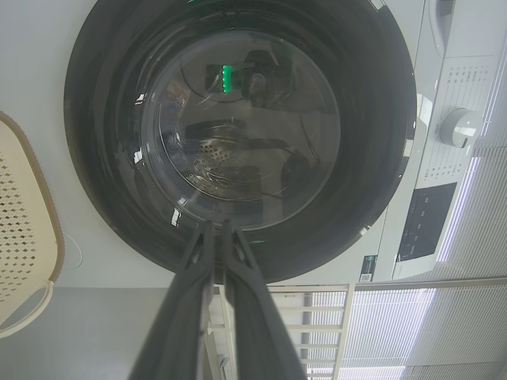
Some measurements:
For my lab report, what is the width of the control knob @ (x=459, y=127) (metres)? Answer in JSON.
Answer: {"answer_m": 0.056}
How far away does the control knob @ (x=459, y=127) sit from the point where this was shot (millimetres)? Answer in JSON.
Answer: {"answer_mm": 401}
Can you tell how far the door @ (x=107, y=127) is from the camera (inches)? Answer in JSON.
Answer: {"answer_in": 14.7}
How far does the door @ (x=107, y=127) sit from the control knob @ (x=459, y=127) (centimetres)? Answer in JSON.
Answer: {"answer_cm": 54.1}
